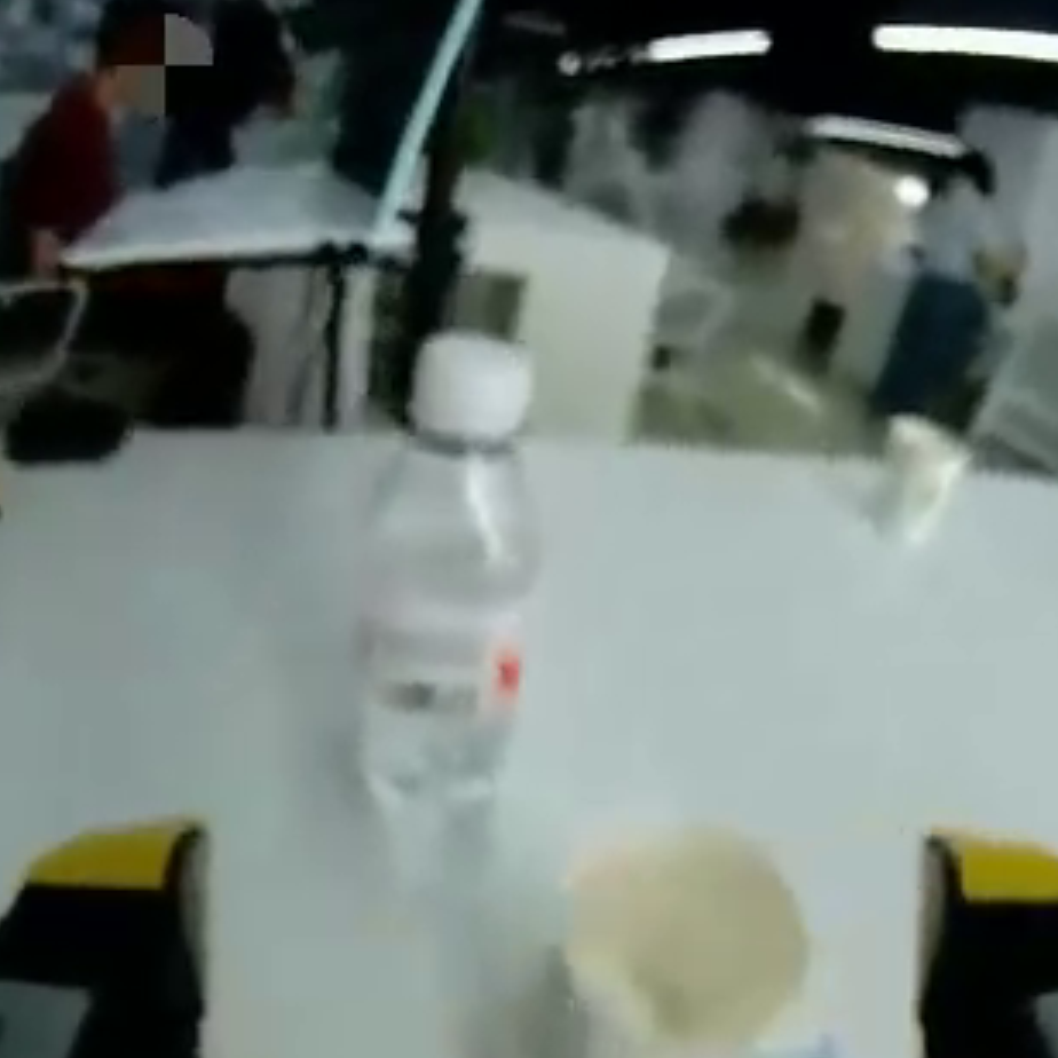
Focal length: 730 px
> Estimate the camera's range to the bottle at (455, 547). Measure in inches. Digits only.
8.1
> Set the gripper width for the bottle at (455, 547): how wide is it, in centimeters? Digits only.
4.9
